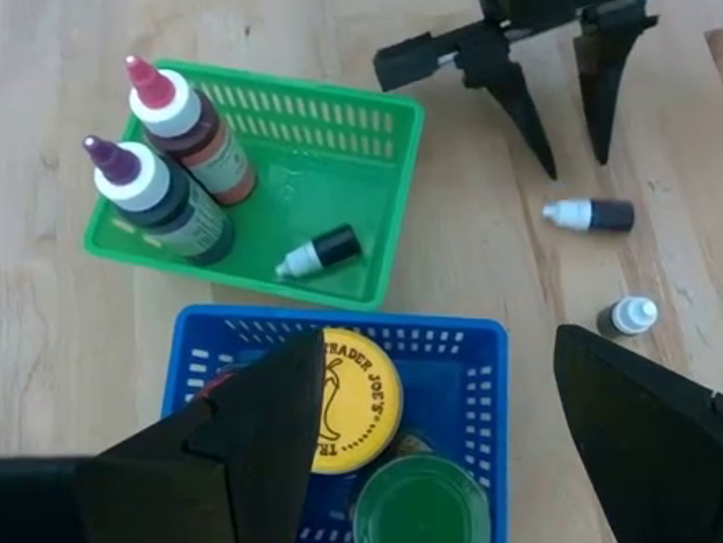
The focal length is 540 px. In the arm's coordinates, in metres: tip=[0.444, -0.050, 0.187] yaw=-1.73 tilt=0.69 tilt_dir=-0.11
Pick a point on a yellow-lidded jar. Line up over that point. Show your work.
Yellow-lidded jar: at (362, 383)
Going straight down, the gripper lands at: (421, 404)
Offset right in the image ≈ -0.025 m
Offset up in the image ≈ 0.002 m
Image right, in the arm's axes = (cos(yaw), sin(yaw)) = (cos(-1.73), sin(-1.73)) = (-0.159, -0.987)
Image up, in the arm's axes = (-sin(yaw), cos(yaw)) = (0.987, -0.159)
Move = offset right × image right + offset up × image up = -0.025 × (-0.159, -0.987) + 0.002 × (0.987, -0.159) = (0.006, 0.024) m
Target = tip + move = (0.444, -0.050) + (0.006, 0.024) = (0.450, -0.026) m
Length of the move = √(0.006² + 0.024²) = 0.025 m
Lined up before moving (within 0.02 m)? 0.025 ≥ 0.02, so no
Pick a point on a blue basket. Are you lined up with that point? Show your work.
Blue basket: at (446, 352)
Going straight down, the gripper lands at: (421, 404)
Offset right in the image ≈ 0.012 m
Offset up in the image ≈ 0.024 m
Image right, in the arm's axes = (cos(yaw), sin(yaw)) = (cos(-1.73), sin(-1.73)) = (-0.159, -0.987)
Image up, in the arm's axes = (-sin(yaw), cos(yaw)) = (0.987, -0.159)
Move = offset right × image right + offset up × image up = 0.012 × (-0.159, -0.987) + 0.024 × (0.987, -0.159) = (0.022, -0.016) m
Target = tip + move = (0.444, -0.050) + (0.022, -0.016) = (0.466, -0.066) m
Length of the move = √(0.022² + (-0.016)²) = 0.027 m
Lined up (within 0.02 m)? 0.027 ≥ 0.02, so no
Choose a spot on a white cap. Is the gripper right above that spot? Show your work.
White cap: at (634, 314)
Going straight down, the gripper lands at: (421, 404)
Offset right in the image ≈ 0.100 m
Offset up in the image ≈ 0.038 m
Image right, in the arm's axes = (cos(yaw), sin(yaw)) = (cos(-1.73), sin(-1.73)) = (-0.159, -0.987)
Image up, in the arm's axes = (-sin(yaw), cos(yaw)) = (0.987, -0.159)
Move = offset right × image right + offset up × image up = 0.100 × (-0.159, -0.987) + 0.038 × (0.987, -0.159) = (0.022, -0.105) m
Target = tip + move = (0.444, -0.050) + (0.022, -0.105) = (0.466, -0.155) m
Length of the move = √(0.022² + (-0.105)²) = 0.107 m
Lined up (within 0.02 m)? 0.107 ≥ 0.02, so no
